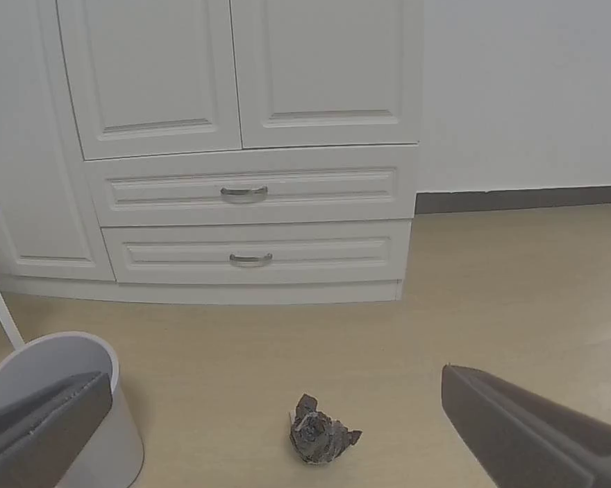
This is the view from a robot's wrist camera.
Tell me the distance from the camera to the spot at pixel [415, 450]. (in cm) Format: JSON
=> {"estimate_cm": 62.2}
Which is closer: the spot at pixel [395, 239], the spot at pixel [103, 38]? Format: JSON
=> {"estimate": "spot at pixel [103, 38]"}
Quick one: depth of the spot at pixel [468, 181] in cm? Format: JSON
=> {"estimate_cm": 142.6}
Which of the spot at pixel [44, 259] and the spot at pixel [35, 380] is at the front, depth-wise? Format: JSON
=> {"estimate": "spot at pixel [35, 380]"}
